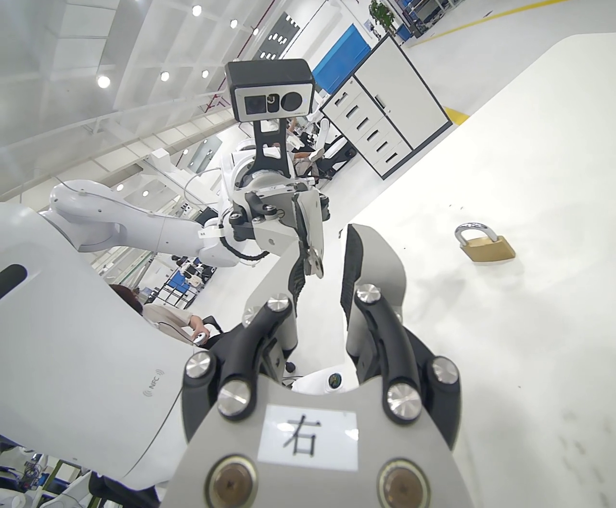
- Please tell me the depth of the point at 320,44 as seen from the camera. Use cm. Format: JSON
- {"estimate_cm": 523.0}
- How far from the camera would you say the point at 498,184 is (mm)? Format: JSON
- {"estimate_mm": 310}
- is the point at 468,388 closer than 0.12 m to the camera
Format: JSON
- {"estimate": false}
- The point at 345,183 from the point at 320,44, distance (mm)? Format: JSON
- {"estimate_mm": 4253}
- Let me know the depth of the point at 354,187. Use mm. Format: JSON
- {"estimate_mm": 2965}
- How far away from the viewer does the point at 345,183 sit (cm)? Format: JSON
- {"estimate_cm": 336.4}
